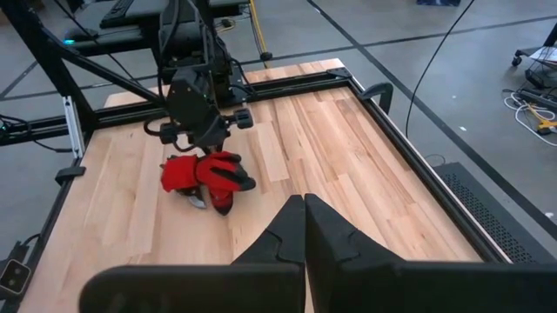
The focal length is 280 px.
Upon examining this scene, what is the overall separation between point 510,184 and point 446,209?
1494mm

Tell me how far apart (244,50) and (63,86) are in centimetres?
259.1

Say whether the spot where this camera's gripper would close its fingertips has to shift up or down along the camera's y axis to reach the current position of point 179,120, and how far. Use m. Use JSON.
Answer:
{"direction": "up", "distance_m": 0.080}

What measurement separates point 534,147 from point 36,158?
10.970ft

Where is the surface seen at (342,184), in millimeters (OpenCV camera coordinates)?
(133, 53, 567)

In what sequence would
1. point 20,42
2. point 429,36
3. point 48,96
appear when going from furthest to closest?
point 20,42
point 429,36
point 48,96

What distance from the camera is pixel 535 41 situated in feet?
9.22

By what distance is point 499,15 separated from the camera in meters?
3.33

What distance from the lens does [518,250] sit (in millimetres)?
610

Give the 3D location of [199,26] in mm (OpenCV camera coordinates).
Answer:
(-123, -212, 450)

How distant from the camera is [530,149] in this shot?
177.9 centimetres

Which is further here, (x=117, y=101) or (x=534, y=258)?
(x=117, y=101)

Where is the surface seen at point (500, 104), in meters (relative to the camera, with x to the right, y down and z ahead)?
(1.721, -0.412, 2.132)

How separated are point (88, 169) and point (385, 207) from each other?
2.133ft

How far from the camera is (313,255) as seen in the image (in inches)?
3.27

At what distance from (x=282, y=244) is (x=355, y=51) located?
10.461 ft

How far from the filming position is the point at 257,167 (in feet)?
2.02

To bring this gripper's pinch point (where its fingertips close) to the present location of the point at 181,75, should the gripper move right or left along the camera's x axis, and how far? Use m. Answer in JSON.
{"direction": "left", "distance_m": 0.154}

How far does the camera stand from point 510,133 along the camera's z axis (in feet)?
6.22

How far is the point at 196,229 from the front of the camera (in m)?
0.51

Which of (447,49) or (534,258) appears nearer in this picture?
(534,258)

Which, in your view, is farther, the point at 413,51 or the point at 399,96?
the point at 413,51

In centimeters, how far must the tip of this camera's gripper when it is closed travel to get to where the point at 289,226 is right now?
3.4

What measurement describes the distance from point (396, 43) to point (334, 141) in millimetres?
2886

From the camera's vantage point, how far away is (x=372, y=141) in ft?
2.15

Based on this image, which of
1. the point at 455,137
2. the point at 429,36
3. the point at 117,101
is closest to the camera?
the point at 117,101

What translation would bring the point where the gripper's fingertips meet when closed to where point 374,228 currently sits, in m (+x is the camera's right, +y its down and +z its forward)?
(0.163, 0.104, 0.385)
